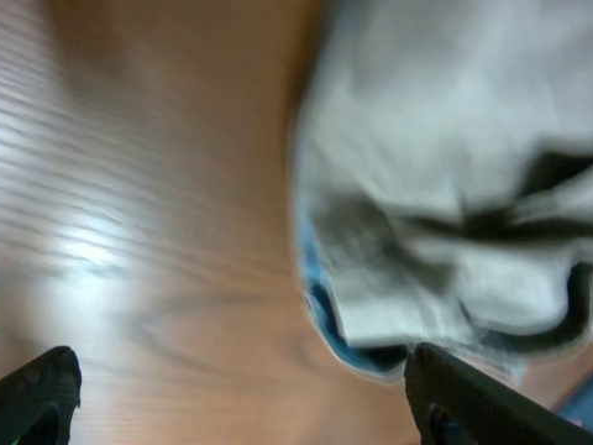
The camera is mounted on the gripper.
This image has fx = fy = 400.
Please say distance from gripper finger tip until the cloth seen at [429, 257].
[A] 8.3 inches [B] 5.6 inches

[B] 5.6 inches

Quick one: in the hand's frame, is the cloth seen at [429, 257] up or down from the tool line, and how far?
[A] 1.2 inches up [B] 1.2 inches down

[B] 1.2 inches down

